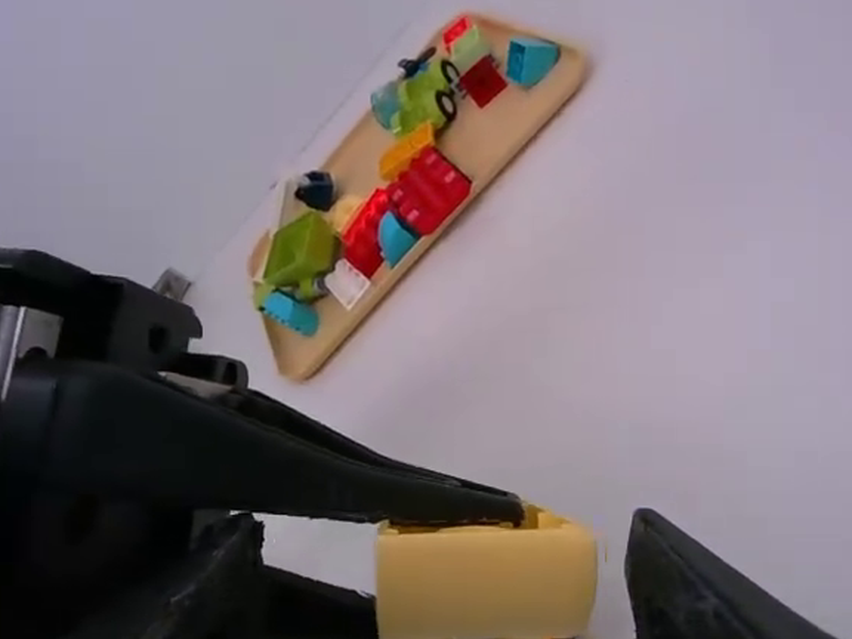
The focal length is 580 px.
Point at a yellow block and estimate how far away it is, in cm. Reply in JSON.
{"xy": [484, 583], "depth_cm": 8.7}
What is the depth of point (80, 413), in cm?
9.2
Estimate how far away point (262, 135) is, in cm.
75.5
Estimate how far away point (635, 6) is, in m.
0.46
